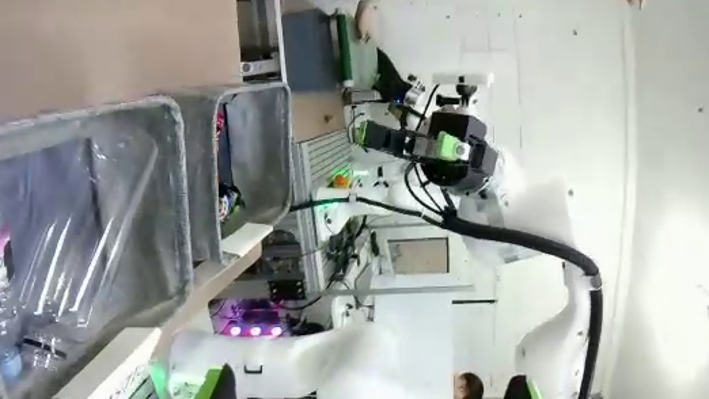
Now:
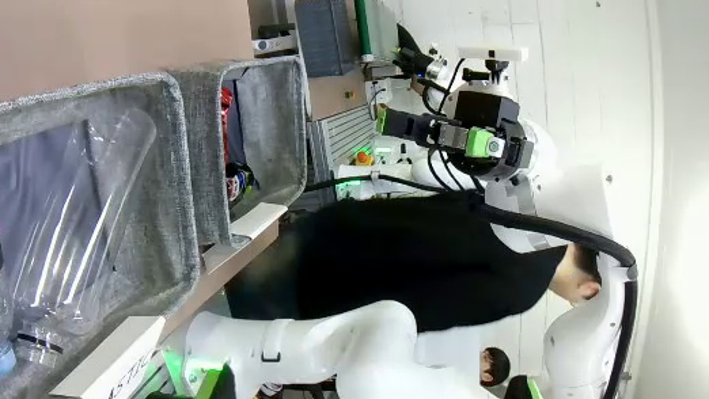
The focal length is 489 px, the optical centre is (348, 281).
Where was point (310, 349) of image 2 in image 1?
[292, 363]
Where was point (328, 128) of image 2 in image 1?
[308, 150]
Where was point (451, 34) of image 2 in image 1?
[429, 61]
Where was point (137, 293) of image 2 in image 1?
[132, 306]
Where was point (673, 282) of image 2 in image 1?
[644, 305]
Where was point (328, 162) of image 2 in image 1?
[306, 183]
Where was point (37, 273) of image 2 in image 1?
[41, 282]
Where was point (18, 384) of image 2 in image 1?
[23, 388]
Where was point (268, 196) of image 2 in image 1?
[254, 216]
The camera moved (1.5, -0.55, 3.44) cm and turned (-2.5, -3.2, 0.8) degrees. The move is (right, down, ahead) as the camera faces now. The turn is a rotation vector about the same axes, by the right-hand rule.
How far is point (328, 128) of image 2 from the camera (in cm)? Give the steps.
Match in image 1: (308, 150)
Lens distortion: small
Corrected for the turn = (308, 150) rotated by (2.5, 3.2, -0.8) degrees = (333, 128)
Parallax in x = 333 - 328 = 5 px, too small to triangulate
Depth: about 182.9 cm
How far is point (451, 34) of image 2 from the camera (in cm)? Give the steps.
Match in image 1: (429, 61)
Lens distortion: too large to triangulate
Depth: about 326.1 cm
